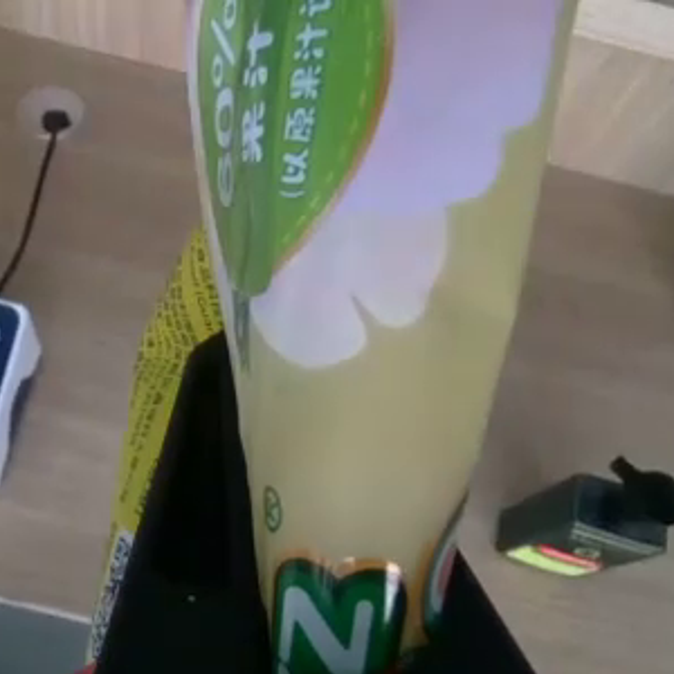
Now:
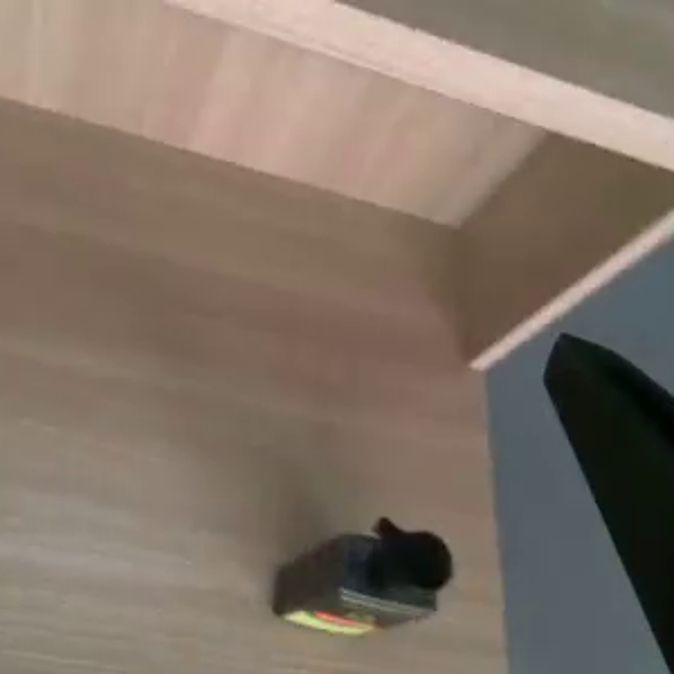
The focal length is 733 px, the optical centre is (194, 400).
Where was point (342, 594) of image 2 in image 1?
[575, 528]
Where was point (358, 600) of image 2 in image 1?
[590, 535]
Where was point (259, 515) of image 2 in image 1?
[483, 463]
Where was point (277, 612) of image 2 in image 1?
[500, 549]
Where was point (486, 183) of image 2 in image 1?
out of view
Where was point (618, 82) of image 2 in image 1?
out of view
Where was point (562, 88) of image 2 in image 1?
out of view
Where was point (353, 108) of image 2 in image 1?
[589, 84]
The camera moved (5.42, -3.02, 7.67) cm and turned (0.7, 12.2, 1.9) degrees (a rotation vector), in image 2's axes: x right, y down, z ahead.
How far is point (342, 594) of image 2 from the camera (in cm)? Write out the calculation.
In image 1: (575, 528)
Lens distortion: small
With the camera's turn undone = (575, 528) rotated by (-0.7, -12.2, -1.9) degrees = (398, 517)
Parallax in y = 517 − 594 = -77 px
Pixels from centre = 517 − 400 = 117 px
Depth = (focal length × move down − pixels from centre × move ahead) ÷ parallax = (733 × (-3.02) − 117 × 7.67) ÷ (-77) = (-2213.66 − 897.39) ÷ (-77) = -3111.05 ÷ (-77) = 40.4 cm
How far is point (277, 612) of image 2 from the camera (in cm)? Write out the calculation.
In image 1: (500, 549)
Lens distortion: small
With the camera's turn undone = (500, 549) rotated by (-0.7, -12.2, -1.9) degrees = (334, 542)
Parallax in y = 542 − 612 = -70 px
Pixels from centre = 542 − 400 = 142 px
Depth = (focal length × move down − pixels from centre × move ahead) ÷ parallax = (733 × (-3.02) − 142 × 7.67) ÷ (-70) = (-2213.66 − 1089.14) ÷ (-70) = -3302.8 ÷ (-70) = 47.2 cm
